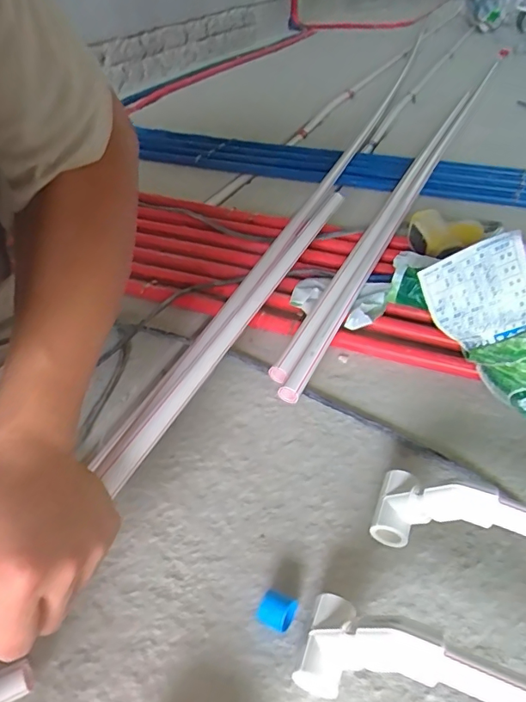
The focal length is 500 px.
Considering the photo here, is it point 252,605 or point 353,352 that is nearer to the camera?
point 252,605

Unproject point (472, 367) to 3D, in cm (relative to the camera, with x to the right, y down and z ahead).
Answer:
(22.4, 1.8, 53.1)

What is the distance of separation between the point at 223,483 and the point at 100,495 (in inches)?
5.56

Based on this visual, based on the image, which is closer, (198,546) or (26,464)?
(26,464)

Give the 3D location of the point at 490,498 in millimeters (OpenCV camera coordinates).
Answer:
(158, 103, 345)

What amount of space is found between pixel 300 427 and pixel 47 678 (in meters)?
0.285

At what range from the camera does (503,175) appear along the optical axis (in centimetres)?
89.9

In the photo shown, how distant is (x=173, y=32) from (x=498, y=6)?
151.1cm

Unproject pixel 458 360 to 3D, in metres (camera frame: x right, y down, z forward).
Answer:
(0.212, 0.011, 0.537)

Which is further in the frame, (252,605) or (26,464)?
(252,605)

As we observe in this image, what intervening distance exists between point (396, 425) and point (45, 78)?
40.2 cm

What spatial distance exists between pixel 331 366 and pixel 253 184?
55.4 cm

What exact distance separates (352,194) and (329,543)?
0.707 m

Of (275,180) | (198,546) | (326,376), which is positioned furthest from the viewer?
(275,180)

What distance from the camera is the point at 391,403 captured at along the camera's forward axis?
1.703ft

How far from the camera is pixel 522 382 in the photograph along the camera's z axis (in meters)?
0.437

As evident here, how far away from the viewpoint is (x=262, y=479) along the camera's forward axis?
453mm

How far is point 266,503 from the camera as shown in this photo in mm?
432

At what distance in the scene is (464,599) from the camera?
36.1 centimetres

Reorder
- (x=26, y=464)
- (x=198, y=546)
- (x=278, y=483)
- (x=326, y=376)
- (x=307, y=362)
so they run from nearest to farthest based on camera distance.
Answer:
(x=26, y=464) → (x=198, y=546) → (x=278, y=483) → (x=307, y=362) → (x=326, y=376)

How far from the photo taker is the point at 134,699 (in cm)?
32.4

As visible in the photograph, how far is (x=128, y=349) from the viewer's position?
600 millimetres

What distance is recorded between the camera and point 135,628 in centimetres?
35.8
